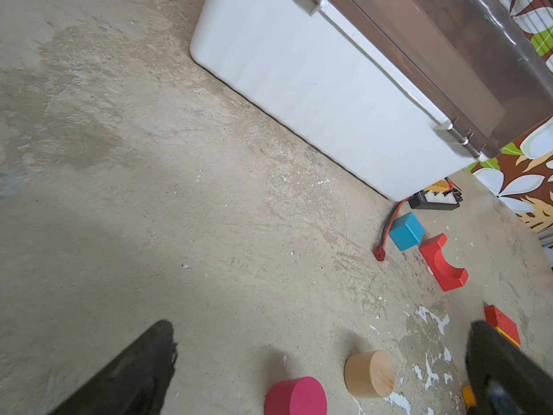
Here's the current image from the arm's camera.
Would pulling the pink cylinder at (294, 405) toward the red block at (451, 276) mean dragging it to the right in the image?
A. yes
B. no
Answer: A
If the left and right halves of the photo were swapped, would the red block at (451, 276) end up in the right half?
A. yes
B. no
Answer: B
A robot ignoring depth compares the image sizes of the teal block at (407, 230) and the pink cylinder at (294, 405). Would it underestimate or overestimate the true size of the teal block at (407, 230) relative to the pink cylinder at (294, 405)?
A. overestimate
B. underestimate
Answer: B
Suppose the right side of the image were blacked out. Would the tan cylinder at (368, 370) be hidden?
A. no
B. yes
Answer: B
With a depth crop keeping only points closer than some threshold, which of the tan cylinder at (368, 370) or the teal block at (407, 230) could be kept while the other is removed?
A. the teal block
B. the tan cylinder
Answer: B
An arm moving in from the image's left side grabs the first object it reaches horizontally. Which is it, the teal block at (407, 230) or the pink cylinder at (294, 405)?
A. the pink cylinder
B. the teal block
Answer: A
